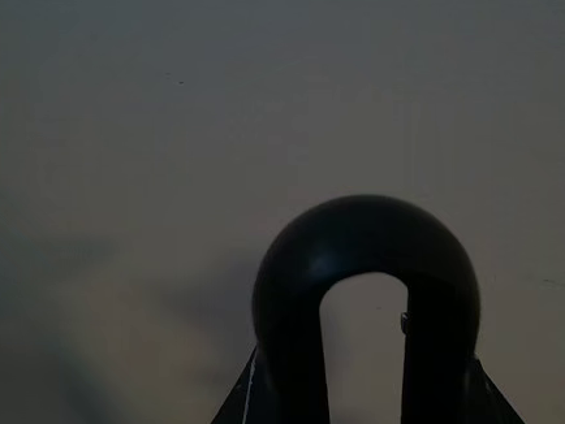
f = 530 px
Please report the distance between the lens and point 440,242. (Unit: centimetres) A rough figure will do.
The depth is 6 centimetres.
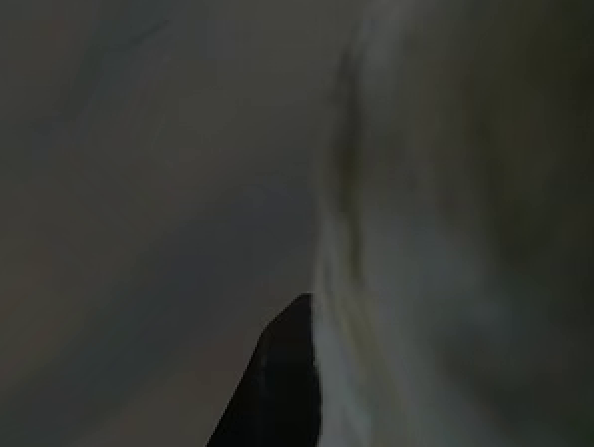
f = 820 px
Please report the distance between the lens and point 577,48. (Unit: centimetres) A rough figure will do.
The depth is 13 centimetres.
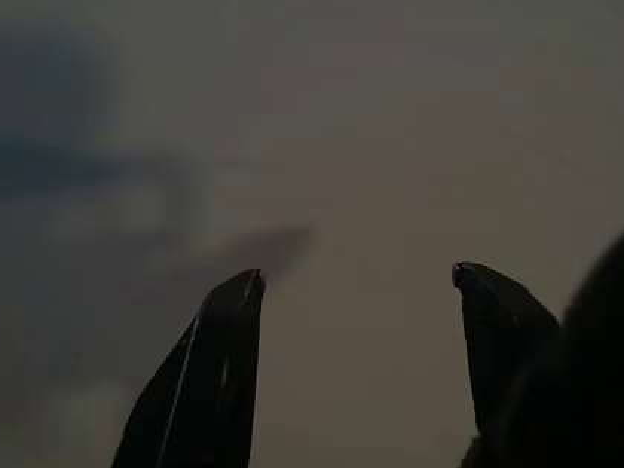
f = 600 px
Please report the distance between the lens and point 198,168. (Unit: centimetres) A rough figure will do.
The depth is 20 centimetres.
